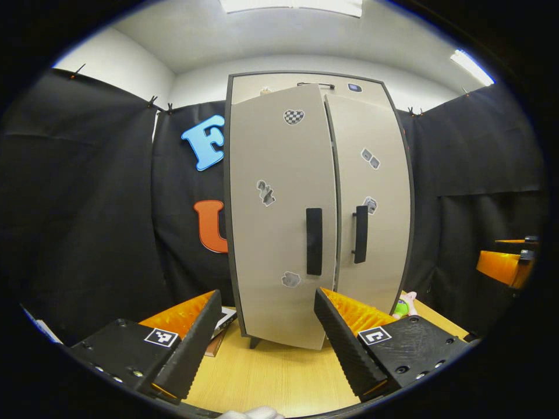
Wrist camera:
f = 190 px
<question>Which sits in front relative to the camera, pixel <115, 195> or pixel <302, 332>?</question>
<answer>Pixel <302, 332>, it seems.</answer>
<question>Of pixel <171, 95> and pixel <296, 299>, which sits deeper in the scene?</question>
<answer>Pixel <171, 95> sits farther back.</answer>
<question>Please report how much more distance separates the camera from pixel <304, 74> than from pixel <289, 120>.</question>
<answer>Looks like 10.4 centimeters.</answer>
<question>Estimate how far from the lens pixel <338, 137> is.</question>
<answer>Approximately 31.5 centimeters.</answer>
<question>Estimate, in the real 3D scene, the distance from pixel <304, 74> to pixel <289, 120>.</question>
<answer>I get 31.1 centimeters.</answer>
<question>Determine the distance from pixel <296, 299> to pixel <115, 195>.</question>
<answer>They're about 85.6 centimeters apart.</answer>
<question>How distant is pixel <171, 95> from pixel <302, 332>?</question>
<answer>Estimated: 173.5 centimeters.</answer>
